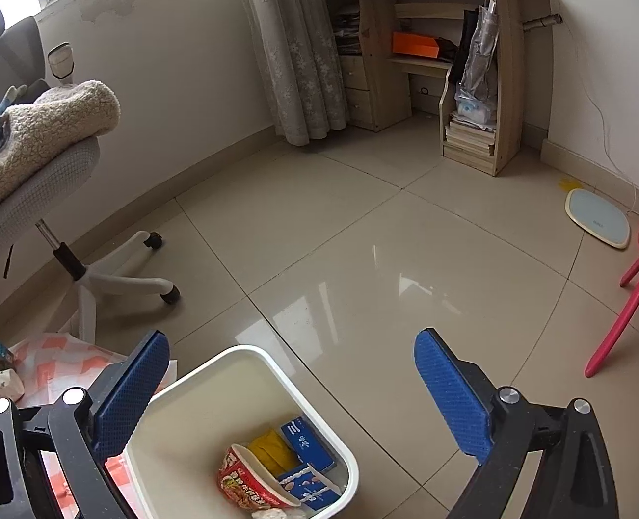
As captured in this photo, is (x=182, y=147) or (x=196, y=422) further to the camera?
(x=182, y=147)

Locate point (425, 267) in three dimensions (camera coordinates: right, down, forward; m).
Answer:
(0.262, 0.020, 0.718)

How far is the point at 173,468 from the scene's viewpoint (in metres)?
0.307

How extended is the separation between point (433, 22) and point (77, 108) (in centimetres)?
135.0

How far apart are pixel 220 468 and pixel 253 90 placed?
1.392 m

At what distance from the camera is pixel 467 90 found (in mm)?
781

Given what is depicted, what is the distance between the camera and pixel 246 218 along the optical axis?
99.4 centimetres

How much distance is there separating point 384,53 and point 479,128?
1.850 feet

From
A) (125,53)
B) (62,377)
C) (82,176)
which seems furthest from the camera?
(125,53)

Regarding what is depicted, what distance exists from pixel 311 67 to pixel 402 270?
2.812 feet

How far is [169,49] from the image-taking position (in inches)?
34.89

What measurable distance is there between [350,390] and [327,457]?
0.162m

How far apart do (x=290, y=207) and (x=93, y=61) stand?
3.216 ft

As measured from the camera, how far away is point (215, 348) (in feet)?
2.148

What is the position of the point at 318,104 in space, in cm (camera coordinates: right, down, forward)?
(0.7, -63.6, 112.9)

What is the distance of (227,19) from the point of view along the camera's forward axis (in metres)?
0.949

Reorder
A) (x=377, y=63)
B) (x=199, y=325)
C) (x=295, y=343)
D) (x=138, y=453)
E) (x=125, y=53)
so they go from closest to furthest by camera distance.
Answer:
(x=138, y=453), (x=295, y=343), (x=199, y=325), (x=125, y=53), (x=377, y=63)

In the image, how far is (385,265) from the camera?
2.456 feet

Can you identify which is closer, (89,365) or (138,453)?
(138,453)

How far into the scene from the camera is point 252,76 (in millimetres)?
1165

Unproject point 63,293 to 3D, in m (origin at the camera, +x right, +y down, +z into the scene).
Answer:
(-1.050, 0.152, 0.911)

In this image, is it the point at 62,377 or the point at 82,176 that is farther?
the point at 82,176

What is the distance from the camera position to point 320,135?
1218mm
